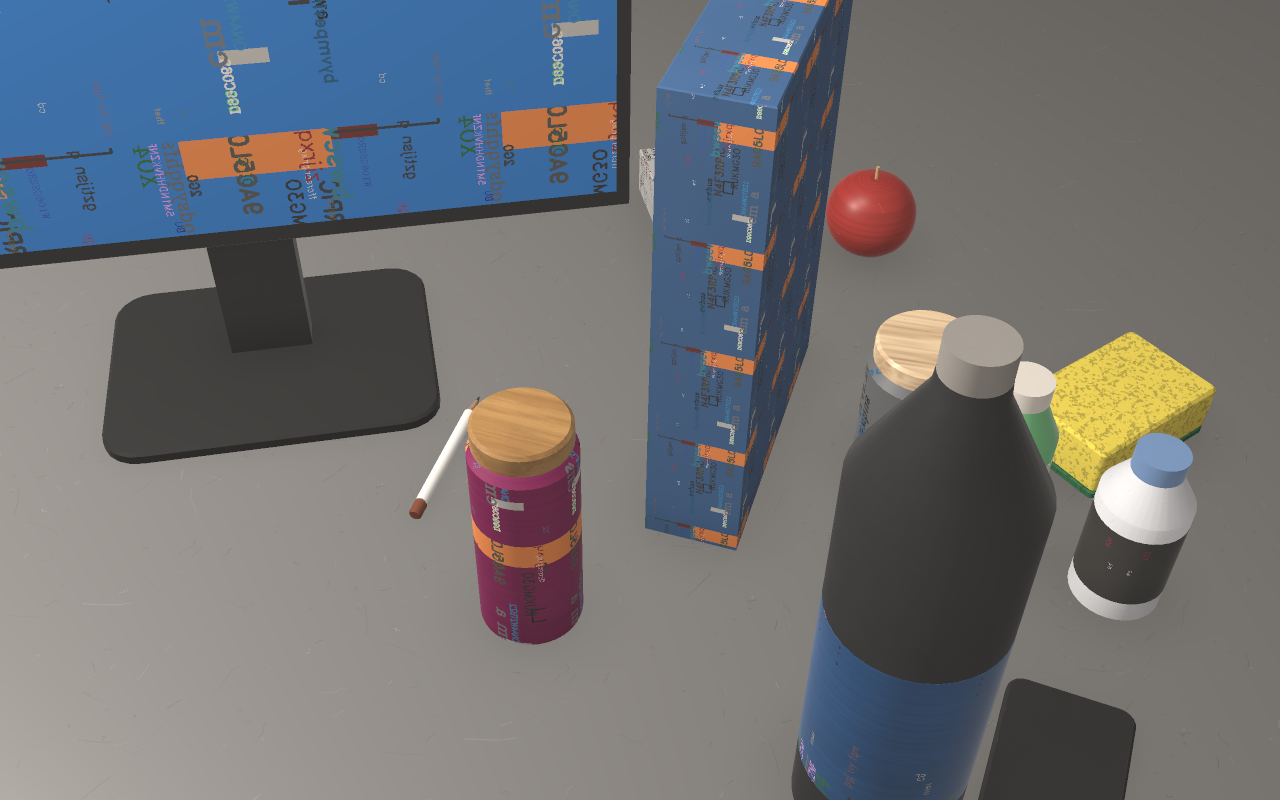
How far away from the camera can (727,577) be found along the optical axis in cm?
83.6

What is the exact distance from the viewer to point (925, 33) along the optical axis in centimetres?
133.4

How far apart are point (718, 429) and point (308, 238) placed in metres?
0.444

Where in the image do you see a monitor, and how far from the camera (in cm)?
(282, 164), 86.0 cm

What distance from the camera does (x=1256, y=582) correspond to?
83.9 cm

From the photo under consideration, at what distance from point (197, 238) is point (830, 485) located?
43.5 cm

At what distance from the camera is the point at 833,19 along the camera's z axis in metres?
0.750

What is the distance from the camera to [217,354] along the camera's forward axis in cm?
96.2

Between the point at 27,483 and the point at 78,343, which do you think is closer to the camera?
the point at 27,483

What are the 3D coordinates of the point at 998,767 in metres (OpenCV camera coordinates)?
(0.190, 0.194, 0.733)

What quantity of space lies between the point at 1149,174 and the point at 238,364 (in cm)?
75.1

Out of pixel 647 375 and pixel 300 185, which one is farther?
pixel 647 375

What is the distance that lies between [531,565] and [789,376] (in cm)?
25.9

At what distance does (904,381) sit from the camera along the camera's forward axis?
2.703 feet

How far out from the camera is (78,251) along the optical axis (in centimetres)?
87.3

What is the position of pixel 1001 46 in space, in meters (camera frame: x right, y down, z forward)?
(0.344, -0.336, 1.318)

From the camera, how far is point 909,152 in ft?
3.874
